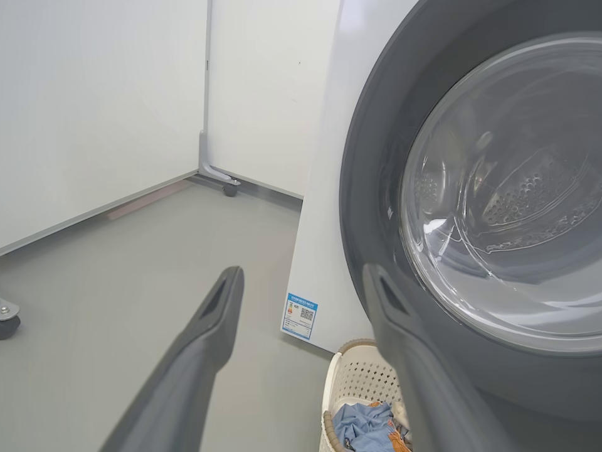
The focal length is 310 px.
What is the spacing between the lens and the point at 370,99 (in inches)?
13.85

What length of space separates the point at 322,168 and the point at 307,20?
655 mm

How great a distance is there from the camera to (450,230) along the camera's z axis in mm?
434

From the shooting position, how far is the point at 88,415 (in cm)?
44.3

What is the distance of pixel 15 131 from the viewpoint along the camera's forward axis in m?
0.589

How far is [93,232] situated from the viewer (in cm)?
80.8

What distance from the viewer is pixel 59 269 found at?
66.3cm

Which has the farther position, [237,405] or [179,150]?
[179,150]

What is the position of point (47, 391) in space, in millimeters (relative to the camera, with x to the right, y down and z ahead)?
(-385, 252, 454)

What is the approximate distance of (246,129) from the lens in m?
1.067

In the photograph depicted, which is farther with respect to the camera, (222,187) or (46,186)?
(222,187)

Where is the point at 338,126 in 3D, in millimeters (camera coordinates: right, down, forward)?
(51, -133, 409)

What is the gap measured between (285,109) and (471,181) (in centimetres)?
72.1

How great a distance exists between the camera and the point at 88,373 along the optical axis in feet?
1.611

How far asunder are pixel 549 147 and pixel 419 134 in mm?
145

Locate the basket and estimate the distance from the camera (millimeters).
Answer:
[356, 376], 508 millimeters

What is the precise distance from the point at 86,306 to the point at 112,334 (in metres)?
0.090

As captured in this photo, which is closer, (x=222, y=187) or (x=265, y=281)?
(x=265, y=281)
